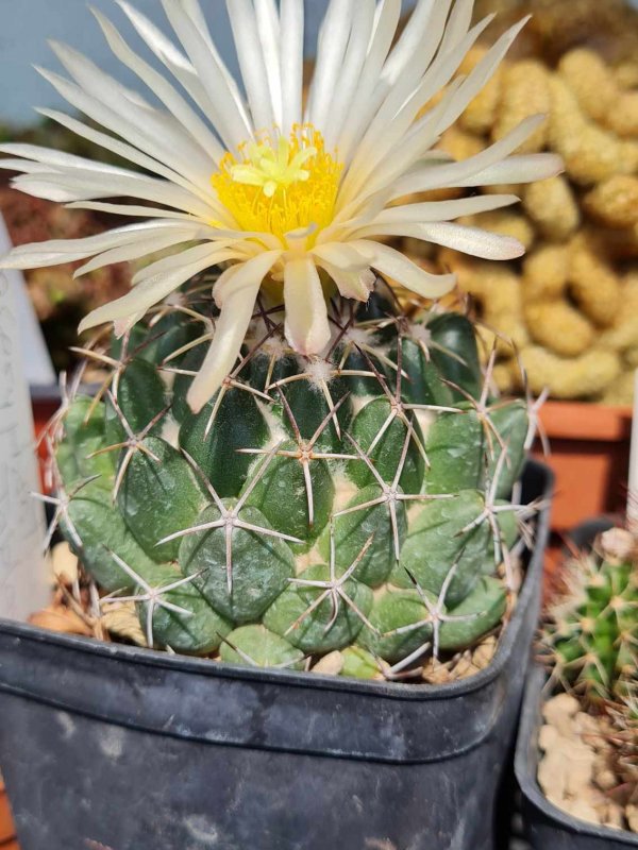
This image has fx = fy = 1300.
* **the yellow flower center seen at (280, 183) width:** 17 mm
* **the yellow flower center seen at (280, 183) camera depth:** 175 mm
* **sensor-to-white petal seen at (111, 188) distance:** 172 mm
